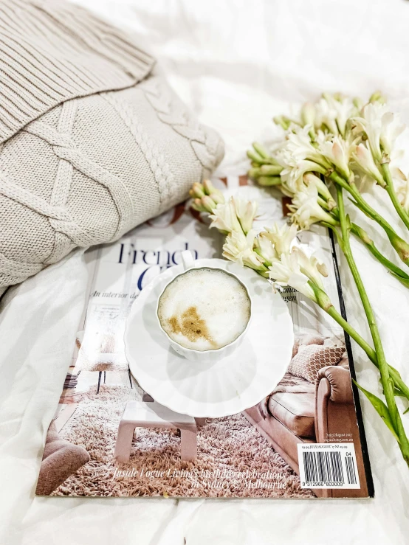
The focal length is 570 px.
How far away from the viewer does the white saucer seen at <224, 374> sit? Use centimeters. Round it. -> 46
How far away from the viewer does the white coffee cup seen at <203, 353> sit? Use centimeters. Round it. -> 43
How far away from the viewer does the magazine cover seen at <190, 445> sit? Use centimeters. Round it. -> 46
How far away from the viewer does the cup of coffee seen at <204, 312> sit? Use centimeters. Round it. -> 45
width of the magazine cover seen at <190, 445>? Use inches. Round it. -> 9
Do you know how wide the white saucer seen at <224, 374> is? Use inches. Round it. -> 5
